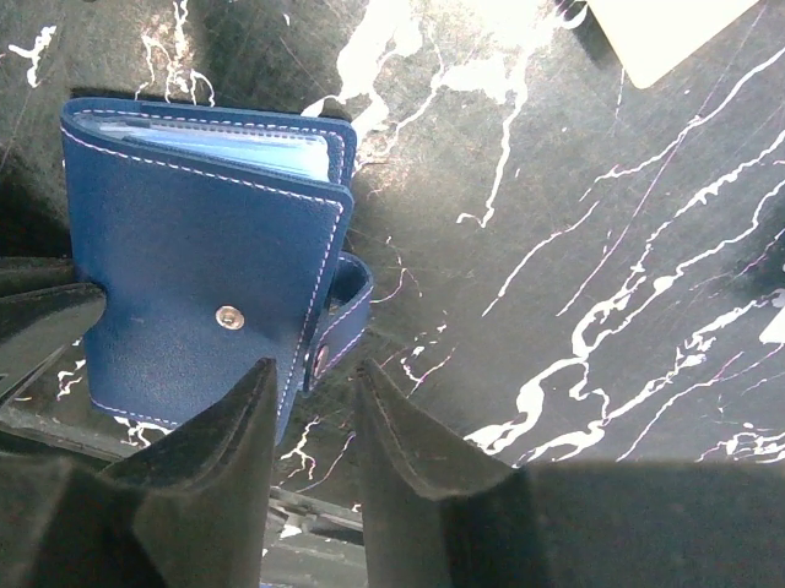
Operator: Give me the depth of the wallet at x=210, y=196.
Robot: The wallet sits about 5.4 in away.
Operator: sideways move needed to align with the wallet?
Robot: Should be 1.0 in left.
